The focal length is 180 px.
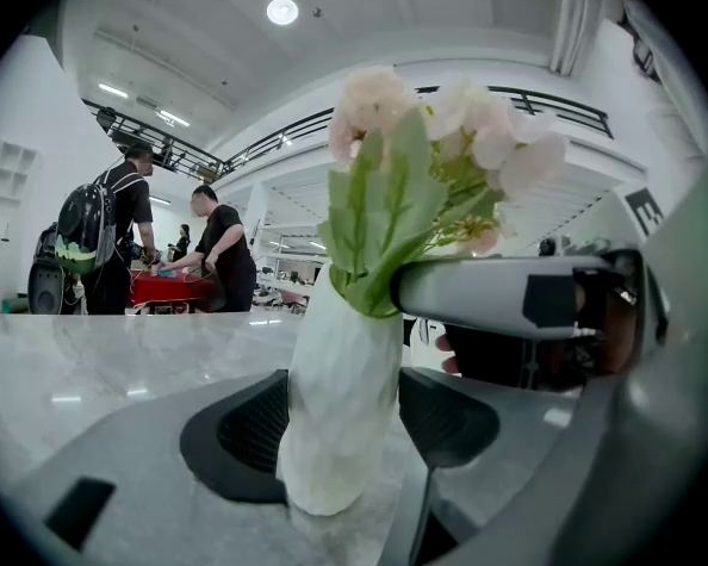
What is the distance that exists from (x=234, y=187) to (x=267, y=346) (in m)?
3.869

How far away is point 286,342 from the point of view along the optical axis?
0.467 meters

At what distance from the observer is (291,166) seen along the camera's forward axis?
7.347 feet

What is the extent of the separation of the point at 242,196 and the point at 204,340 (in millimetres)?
4087

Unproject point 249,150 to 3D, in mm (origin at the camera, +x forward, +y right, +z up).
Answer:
(3266, -2419, 3124)

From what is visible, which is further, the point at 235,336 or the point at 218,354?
the point at 235,336

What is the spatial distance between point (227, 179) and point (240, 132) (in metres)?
2.367

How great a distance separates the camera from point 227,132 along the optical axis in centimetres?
389.0

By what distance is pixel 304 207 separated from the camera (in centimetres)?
434.8

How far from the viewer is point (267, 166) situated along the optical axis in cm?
246.4

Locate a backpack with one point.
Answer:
[101,240]

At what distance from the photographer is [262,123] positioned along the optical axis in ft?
11.644

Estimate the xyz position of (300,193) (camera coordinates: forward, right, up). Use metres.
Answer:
(3.556, -1.135, 1.941)

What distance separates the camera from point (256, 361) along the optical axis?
0.325 meters

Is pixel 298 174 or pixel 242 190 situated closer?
pixel 298 174

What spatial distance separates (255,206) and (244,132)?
3.684 meters

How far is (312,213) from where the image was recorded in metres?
4.760

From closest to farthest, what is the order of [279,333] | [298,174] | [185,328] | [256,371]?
[256,371], [185,328], [279,333], [298,174]
